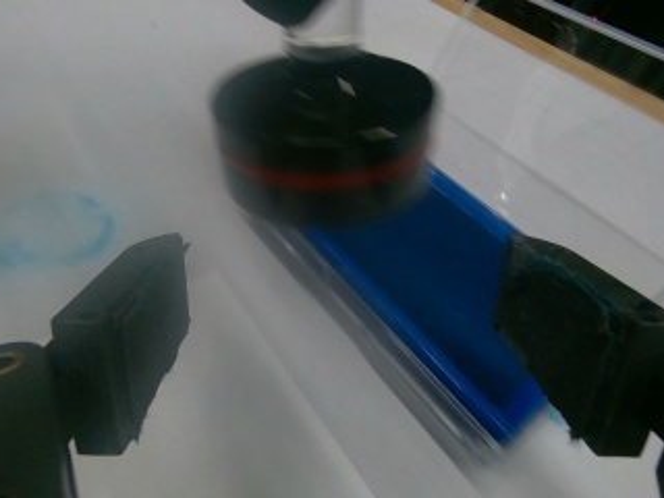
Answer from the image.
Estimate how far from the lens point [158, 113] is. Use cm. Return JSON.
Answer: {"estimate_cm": 25}
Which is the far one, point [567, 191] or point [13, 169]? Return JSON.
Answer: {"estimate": "point [567, 191]"}
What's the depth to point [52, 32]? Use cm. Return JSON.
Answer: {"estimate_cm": 28}
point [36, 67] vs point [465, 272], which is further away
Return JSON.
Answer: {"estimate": "point [36, 67]"}
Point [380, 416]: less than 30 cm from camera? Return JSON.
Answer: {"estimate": true}
